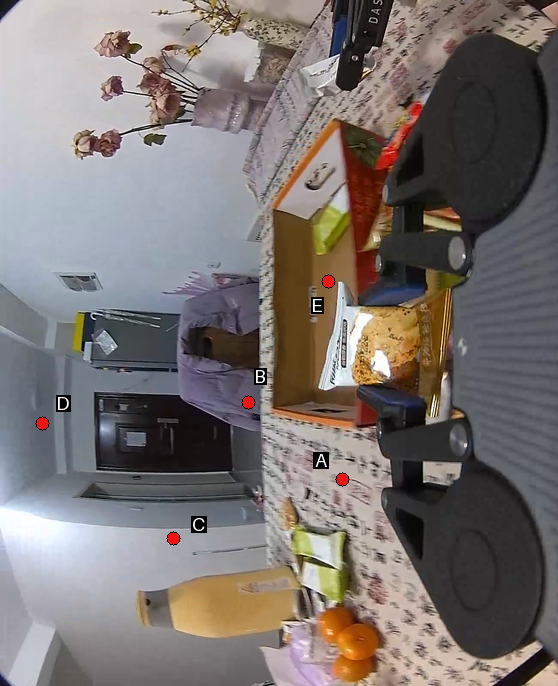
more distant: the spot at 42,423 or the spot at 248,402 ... spot at 42,423
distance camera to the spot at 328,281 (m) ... 0.46
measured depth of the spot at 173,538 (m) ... 2.24
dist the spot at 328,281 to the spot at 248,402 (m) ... 0.89
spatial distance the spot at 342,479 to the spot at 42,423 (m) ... 4.32
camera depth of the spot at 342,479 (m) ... 0.39
